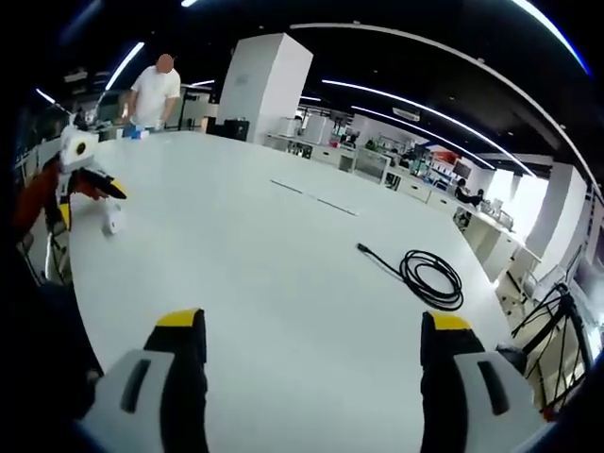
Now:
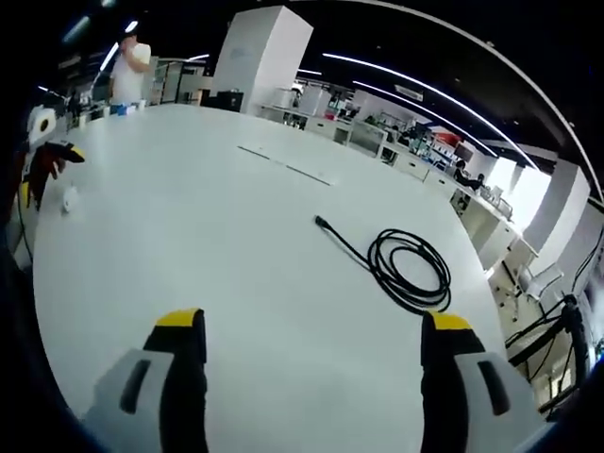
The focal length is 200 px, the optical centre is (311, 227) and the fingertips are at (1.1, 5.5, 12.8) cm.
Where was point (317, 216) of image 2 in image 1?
[359, 243]
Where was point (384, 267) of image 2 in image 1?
[413, 278]
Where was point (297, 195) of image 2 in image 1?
[336, 226]
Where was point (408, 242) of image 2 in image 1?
[426, 259]
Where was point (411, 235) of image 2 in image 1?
[428, 253]
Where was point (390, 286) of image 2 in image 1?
[420, 292]
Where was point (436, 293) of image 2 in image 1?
[452, 295]
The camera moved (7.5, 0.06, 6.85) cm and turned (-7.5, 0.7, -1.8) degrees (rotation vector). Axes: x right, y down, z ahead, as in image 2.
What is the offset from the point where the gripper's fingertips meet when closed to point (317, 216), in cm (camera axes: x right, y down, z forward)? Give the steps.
Match in image 1: (359, 243)
Lens distortion: small
Without the rotation = (359, 243) rotated by (7.5, -0.7, 1.8) degrees = (356, 218)
Parallax in x = 356 - 317 = 39 px
Pixels from centre = 356 - 311 = 45 px
Depth = (focal length × move right - pixels from centre × move ahead) / parallax = (200 × 7.5 - 45 × 6.85) / 39 = (1500 - 308.25) / 39 = 1191.75 / 39 = 30.6 cm
Right of the camera = (x - centre x) × depth / focal length = (317 - 311) × 30.6 / 200 = 0.9 cm
Down from the camera = (y - centre y) × depth / focal length = (216 - 227) × 30.6 / 200 = -1.7 cm
From the fingertips = (right, down, depth) - fingertips = (0.9, -1.7, 30.6) - (1.1, 5.5, 12.8) = (-0.2, -7.2, 17.8) cm
If I closed now, would that point be between the fingertips? no
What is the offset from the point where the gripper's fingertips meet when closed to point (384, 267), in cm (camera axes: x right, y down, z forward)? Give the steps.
Match in image 1: (413, 278)
Lens distortion: too large to triangulate
Depth ≈ 25.9 cm
Right of the camera ≈ 10.0 cm
Down from the camera ≈ 5.5 cm
From the fingertips = (right, down, depth) - fingertips = (10.0, 5.5, 25.9) - (1.1, 5.5, 12.8) = (8.9, 0.0, 13.1) cm
If I closed now, would that point be between the fingertips? no
